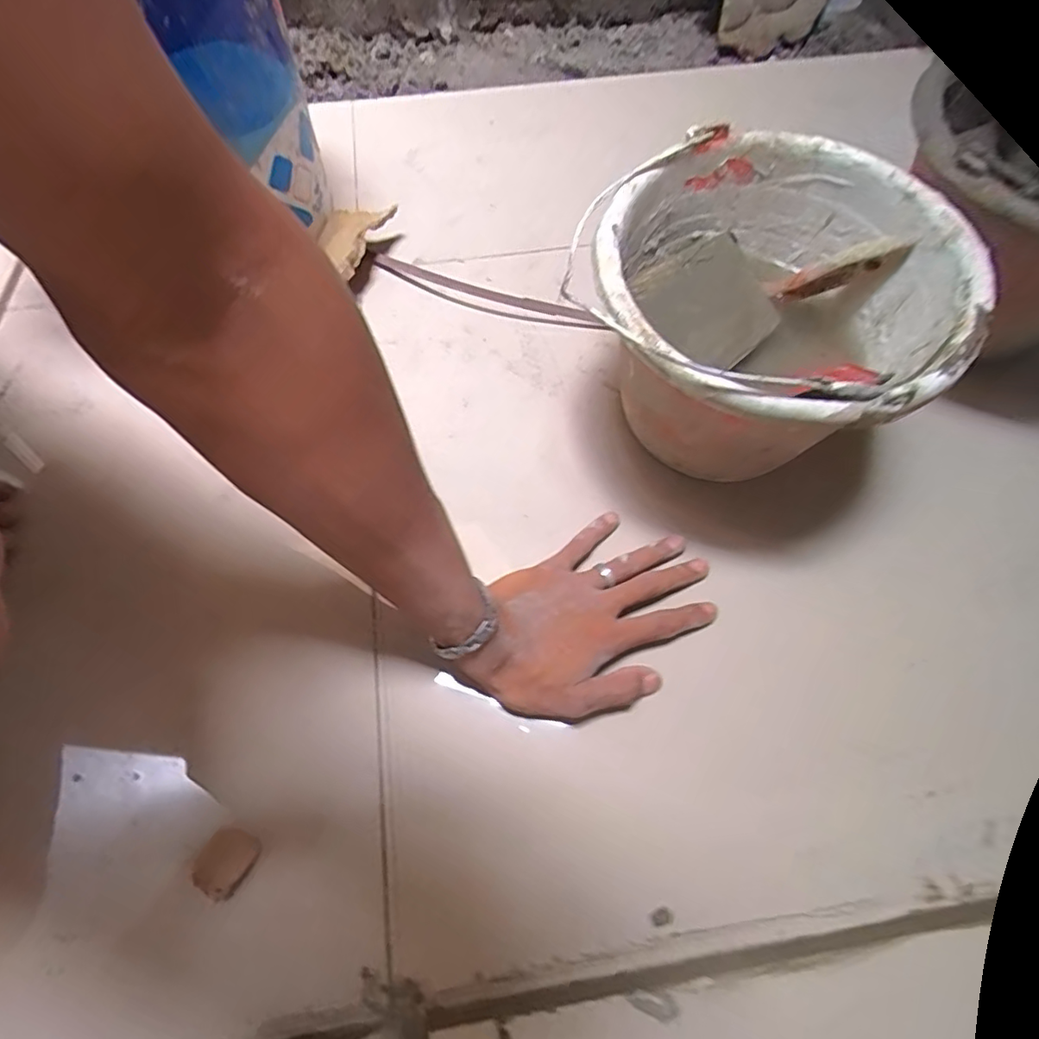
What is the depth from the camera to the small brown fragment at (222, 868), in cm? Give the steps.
Edge pixels: (246, 831), (203, 894)
True span across the view ≈ 4.7 cm
Span in pixels = √((246 − 203)² + (894 − 831)²) = 76 px
Focal length ≈ 560 px
Depth = focal length × true span / span in pixels = 560 × 4.7 / 76 = 34.6 cm
